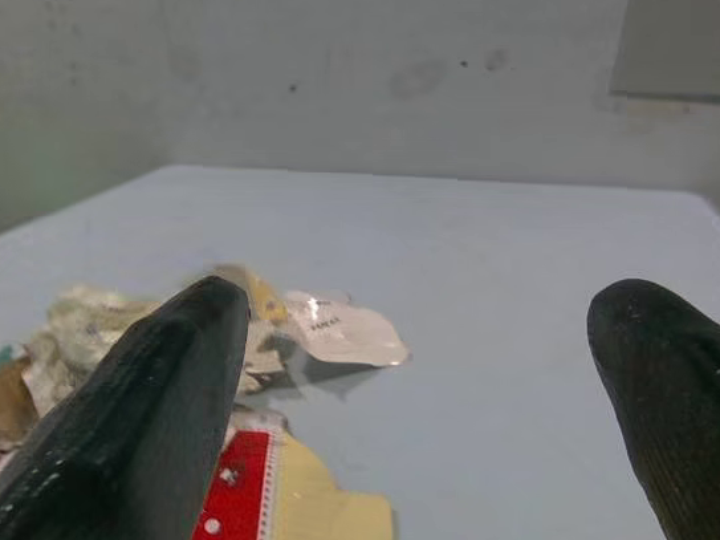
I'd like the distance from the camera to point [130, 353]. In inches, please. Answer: Its depth is about 2.7 inches.
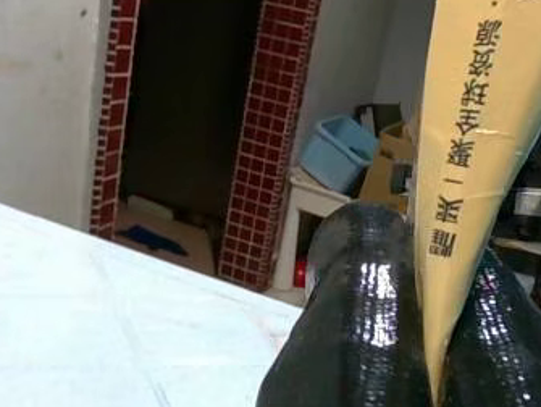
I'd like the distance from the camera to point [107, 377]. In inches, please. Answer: Its depth is about 18.4 inches.
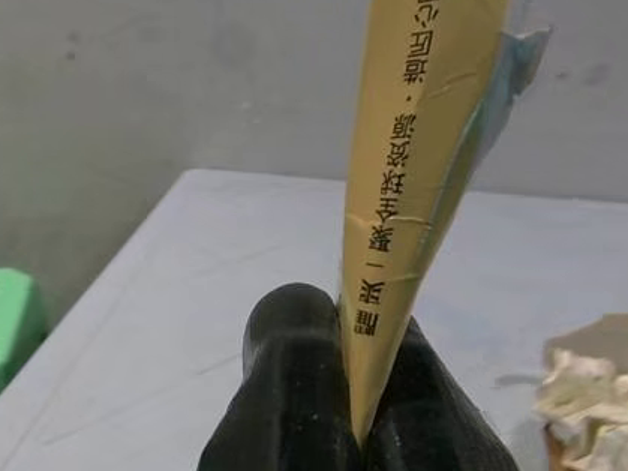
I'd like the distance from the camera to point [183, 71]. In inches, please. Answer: Its depth is about 31.2 inches.
